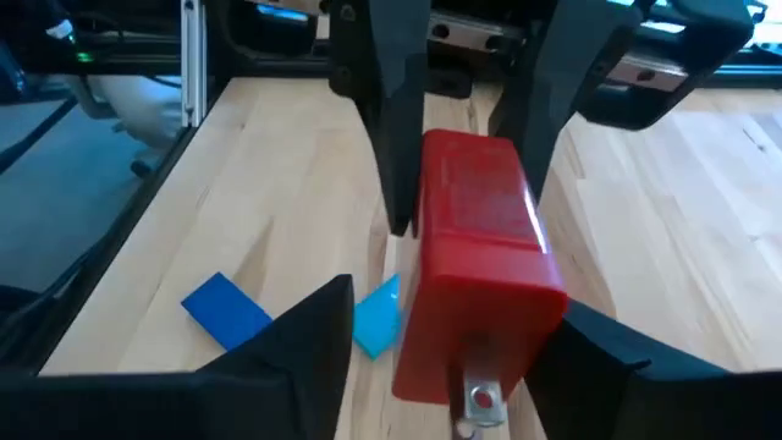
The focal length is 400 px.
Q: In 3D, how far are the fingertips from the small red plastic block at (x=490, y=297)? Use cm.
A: Roughly 3.7 cm.
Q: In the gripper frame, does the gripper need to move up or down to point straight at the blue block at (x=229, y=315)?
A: Down.
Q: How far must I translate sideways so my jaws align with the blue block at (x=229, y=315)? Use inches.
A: Left by 5.1 in.
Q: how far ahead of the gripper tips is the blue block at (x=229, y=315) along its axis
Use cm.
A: Roughly 13.9 cm.
